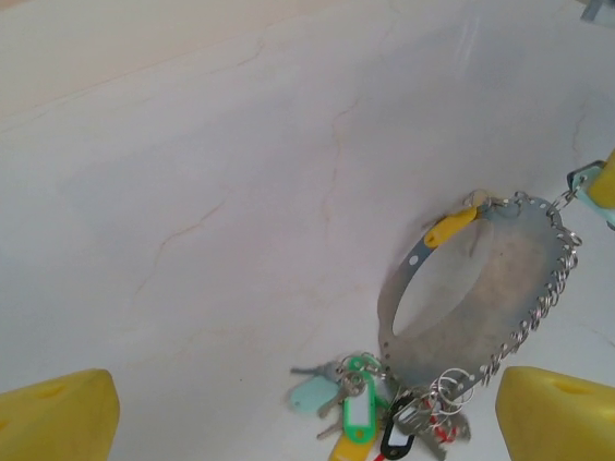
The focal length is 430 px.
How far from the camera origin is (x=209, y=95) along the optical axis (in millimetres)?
535

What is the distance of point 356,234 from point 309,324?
3.95 inches

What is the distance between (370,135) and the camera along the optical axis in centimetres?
48.7

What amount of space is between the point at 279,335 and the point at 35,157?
0.356 m

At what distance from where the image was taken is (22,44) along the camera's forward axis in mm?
478

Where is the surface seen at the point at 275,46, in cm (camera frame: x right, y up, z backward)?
(-4.5, 25.8, -59.7)

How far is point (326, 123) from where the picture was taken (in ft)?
1.640

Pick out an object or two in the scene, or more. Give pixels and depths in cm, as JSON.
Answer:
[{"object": "keys", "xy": [359, 412], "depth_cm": 30.6}]

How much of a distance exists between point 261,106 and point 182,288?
0.254 meters

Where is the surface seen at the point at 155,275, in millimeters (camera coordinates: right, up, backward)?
(-138, -40, -384)

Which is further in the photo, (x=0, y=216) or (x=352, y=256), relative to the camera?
(x=0, y=216)

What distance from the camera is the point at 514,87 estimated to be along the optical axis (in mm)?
535

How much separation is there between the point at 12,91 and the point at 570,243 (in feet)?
1.966

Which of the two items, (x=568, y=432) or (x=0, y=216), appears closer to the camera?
(x=568, y=432)

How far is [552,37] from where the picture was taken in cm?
59.9

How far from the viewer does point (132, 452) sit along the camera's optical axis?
0.980 ft

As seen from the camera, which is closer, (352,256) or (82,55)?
(352,256)

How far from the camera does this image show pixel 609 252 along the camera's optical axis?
39.0 cm
